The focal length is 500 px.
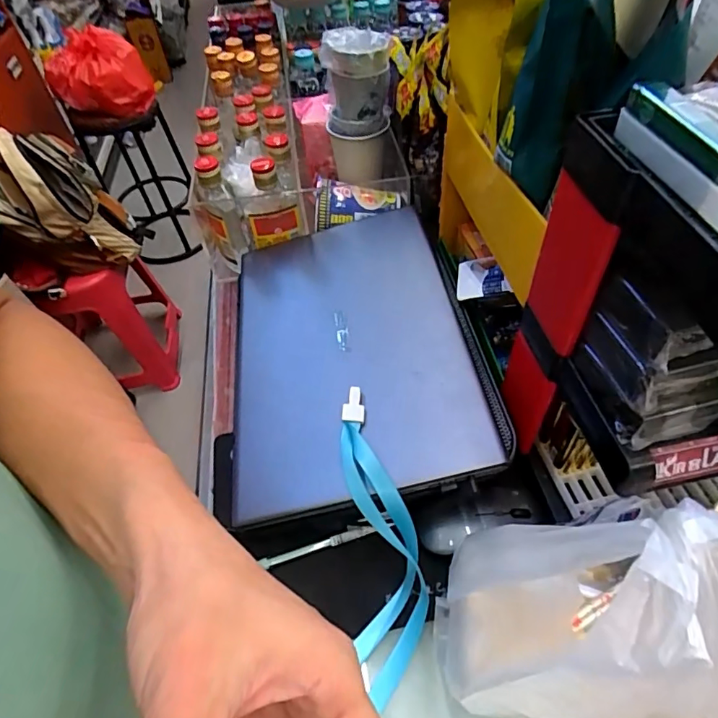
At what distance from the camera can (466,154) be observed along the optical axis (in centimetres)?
55.4

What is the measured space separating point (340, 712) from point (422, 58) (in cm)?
65.2

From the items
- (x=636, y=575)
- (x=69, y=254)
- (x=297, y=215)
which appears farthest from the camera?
(x=69, y=254)

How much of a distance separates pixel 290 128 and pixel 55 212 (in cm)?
81.8

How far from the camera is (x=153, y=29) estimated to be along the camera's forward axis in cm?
227.1

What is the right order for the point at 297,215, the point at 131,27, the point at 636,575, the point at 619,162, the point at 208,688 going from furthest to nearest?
the point at 131,27, the point at 297,215, the point at 619,162, the point at 636,575, the point at 208,688

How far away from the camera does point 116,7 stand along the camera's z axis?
2.25 m

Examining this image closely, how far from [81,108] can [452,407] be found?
1.58 m

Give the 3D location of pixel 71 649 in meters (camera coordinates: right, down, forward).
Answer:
(-0.127, 0.129, 0.225)

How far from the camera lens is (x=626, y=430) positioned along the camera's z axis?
29.5 cm

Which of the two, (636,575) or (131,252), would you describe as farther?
(131,252)

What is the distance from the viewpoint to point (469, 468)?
0.39 m

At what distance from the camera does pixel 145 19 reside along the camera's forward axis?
2.23 meters

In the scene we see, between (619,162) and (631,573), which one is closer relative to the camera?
(631,573)

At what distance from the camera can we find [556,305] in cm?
32.5

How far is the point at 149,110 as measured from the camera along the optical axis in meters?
1.57

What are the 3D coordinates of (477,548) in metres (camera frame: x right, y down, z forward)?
(0.081, 0.130, 0.339)

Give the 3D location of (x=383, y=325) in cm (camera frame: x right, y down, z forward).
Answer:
(2.6, -3.5, 50.7)

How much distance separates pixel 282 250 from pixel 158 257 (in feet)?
4.97

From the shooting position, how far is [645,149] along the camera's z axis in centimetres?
24.1

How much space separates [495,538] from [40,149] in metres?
1.32

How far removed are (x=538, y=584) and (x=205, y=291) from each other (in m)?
1.82

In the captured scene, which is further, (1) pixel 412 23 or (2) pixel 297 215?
(1) pixel 412 23
